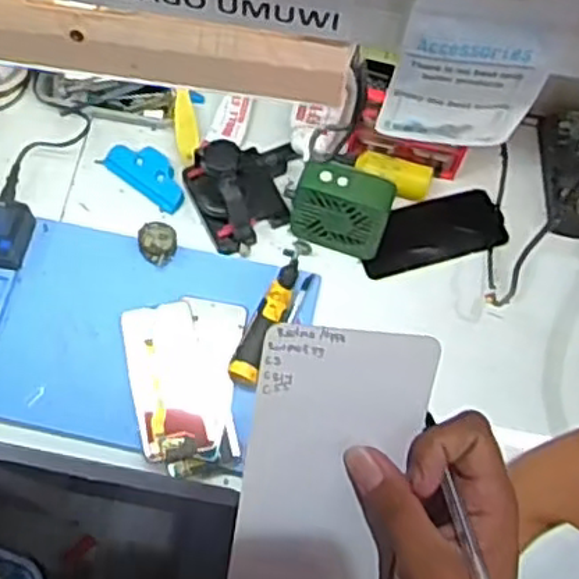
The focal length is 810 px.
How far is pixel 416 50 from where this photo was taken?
1.387 ft

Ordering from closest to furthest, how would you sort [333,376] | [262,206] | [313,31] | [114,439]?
[333,376]
[313,31]
[114,439]
[262,206]

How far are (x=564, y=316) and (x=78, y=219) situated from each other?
20.58 inches

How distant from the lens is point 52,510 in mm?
1502

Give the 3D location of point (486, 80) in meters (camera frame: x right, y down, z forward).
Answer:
(0.103, -0.110, 0.437)

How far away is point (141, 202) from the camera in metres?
0.880

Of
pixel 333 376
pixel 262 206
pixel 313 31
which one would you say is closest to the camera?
pixel 333 376

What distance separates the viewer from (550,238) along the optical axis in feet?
2.934

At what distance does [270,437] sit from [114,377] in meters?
0.435

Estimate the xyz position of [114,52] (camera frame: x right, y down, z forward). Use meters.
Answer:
(-0.100, -0.135, 0.460)

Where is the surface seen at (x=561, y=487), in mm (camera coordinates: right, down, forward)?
(243, 178, 741)

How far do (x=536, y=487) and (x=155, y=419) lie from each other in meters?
0.361

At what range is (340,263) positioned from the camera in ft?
2.853

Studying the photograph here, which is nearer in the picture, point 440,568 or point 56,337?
point 440,568

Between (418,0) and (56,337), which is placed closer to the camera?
(418,0)

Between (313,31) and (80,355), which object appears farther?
(80,355)

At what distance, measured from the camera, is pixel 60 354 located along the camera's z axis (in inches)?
31.97

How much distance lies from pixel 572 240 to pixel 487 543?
0.566m

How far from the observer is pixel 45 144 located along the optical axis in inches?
34.70

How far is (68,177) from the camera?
0.895m

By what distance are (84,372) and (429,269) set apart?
376 millimetres

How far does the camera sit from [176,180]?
88.4cm

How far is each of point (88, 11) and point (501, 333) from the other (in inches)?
22.20
